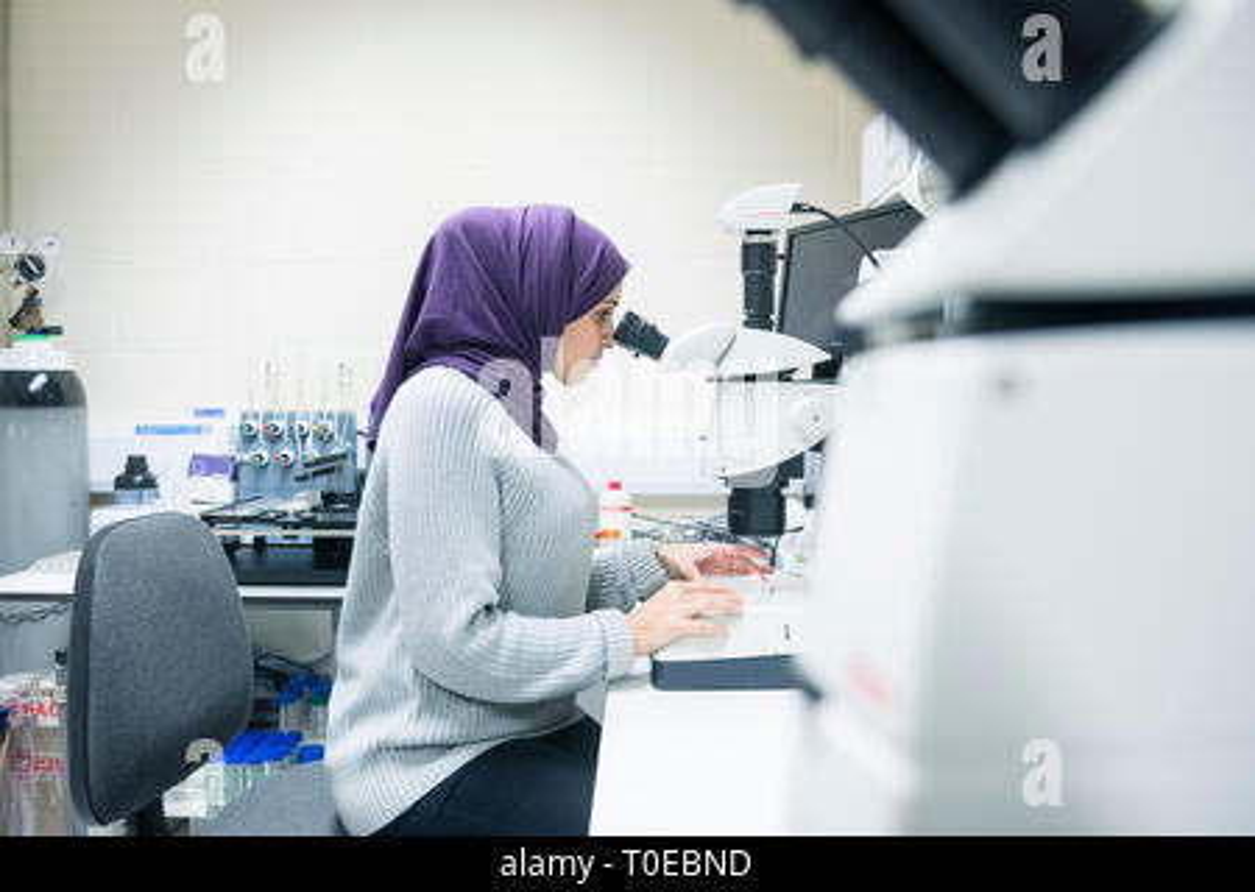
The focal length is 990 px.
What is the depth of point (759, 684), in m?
1.160
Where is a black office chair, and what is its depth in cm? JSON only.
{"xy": [168, 684], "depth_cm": 128.7}
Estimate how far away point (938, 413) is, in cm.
51.6
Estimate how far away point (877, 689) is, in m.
0.539
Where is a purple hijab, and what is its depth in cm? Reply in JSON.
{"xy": [500, 305], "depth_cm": 132.9}
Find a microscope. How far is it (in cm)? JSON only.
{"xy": [754, 441], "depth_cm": 129.3}
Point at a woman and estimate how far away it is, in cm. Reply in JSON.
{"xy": [495, 547], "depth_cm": 119.6}
